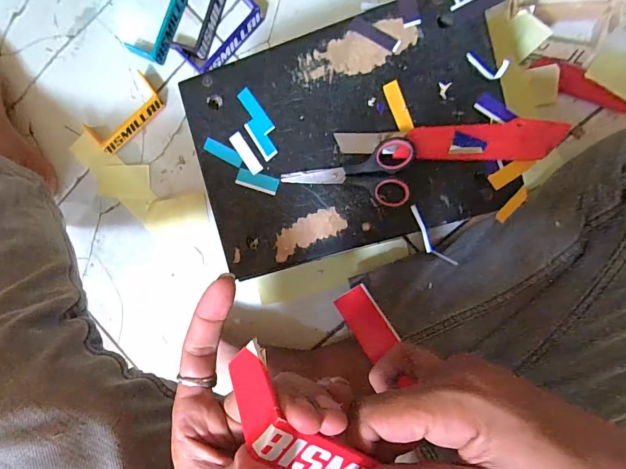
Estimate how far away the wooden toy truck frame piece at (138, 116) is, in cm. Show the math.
Edge pixels: (153, 85), (97, 143)
True size ≈ 11.0 cm
Size in pixels = √((153 - 97)² + (143 - 85)²) = 81 px
Focal length ≈ 380 px
Distance from the camera = focal length × true size / size in pixels = 380 × 11.0 / 81 = 51.6 cm
